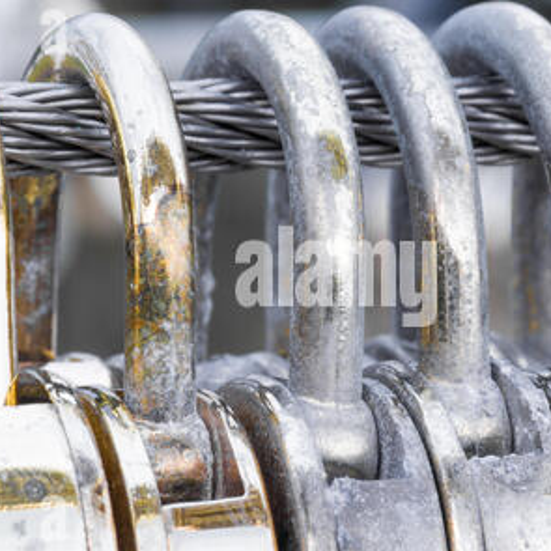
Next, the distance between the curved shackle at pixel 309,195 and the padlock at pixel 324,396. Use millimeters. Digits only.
17
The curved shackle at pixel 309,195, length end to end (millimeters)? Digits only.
37
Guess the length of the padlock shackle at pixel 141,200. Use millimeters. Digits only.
34
